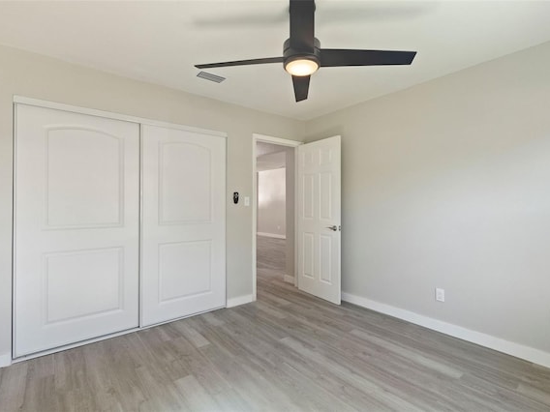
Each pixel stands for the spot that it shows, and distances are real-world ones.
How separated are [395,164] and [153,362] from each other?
3.05 m

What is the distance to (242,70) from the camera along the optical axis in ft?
8.79

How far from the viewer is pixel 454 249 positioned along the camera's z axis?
8.89 feet

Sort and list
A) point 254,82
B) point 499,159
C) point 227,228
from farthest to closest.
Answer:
point 227,228 > point 254,82 > point 499,159

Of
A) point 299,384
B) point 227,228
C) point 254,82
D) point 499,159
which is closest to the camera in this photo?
point 299,384

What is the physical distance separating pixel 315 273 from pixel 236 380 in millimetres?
2060

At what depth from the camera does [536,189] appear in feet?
7.30

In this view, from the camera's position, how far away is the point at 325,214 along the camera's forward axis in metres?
3.76

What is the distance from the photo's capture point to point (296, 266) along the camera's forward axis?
4310 mm

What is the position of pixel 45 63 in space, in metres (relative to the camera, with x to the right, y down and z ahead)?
(-1.93, -1.21, 2.46)

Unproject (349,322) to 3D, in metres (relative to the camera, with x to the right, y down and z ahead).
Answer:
(0.80, 1.26, 3.07)

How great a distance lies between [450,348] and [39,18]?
4.09 meters

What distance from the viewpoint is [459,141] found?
8.77 ft

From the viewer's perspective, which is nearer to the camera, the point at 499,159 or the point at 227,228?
the point at 499,159

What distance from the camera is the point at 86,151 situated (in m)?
2.63

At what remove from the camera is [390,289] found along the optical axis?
324 cm

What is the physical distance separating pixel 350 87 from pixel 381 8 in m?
1.24

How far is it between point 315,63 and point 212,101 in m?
2.07

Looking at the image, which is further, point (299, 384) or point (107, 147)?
point (107, 147)

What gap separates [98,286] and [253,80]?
249 centimetres

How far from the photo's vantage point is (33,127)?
241 centimetres

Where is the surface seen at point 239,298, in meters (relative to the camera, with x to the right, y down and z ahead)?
(-0.44, 1.17, 3.61)

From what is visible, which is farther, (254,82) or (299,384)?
(254,82)
